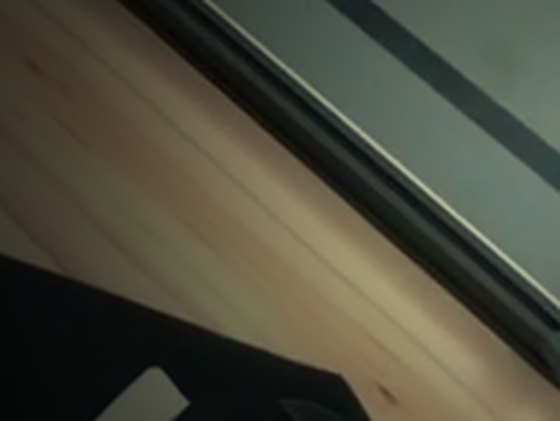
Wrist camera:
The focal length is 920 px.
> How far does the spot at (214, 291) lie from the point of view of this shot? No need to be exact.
Roughly 42 cm.
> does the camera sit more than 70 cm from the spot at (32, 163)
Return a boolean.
False
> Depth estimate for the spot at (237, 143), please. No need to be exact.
Estimated at 47 cm.
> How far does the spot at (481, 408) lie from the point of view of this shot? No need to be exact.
The spot at (481, 408) sits about 44 cm away.
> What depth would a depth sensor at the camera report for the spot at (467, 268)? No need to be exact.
46 cm from the camera.
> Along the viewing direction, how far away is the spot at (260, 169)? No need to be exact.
Around 46 cm.
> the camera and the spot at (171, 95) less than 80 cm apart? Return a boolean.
True
